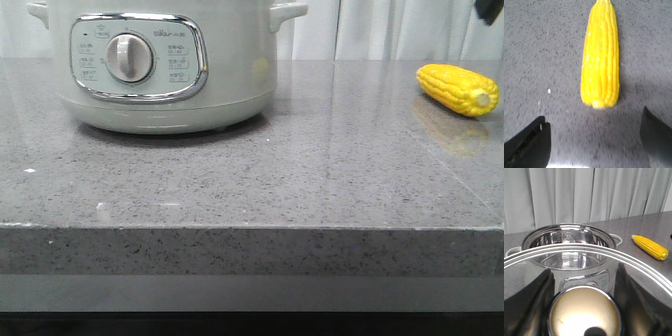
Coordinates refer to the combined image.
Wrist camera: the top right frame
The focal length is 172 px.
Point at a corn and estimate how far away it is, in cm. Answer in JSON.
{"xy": [600, 60], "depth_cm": 22.2}
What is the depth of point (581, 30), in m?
0.290
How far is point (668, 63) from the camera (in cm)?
26.6
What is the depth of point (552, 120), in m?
0.245
